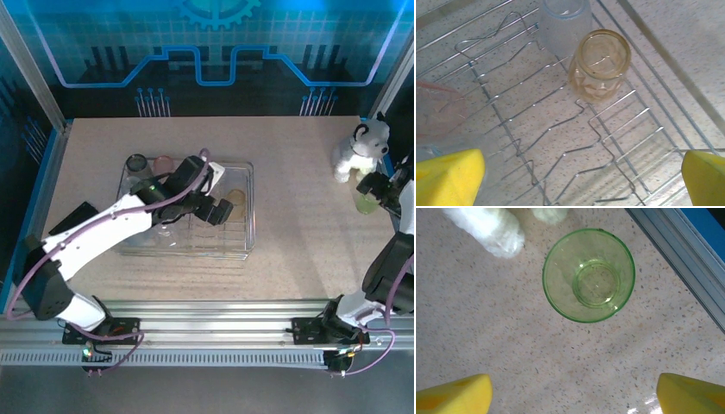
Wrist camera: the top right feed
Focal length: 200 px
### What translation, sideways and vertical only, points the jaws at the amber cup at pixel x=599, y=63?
1.7 cm to the right and 0.5 cm up.

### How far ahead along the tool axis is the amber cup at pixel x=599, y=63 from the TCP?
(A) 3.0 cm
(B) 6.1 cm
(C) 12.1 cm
(C) 12.1 cm

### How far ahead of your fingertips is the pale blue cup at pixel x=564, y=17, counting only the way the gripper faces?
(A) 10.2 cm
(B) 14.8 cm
(B) 14.8 cm

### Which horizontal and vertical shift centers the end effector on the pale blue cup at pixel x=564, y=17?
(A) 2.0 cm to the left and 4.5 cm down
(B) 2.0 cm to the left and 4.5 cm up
(B) 2.0 cm to the left and 4.5 cm up

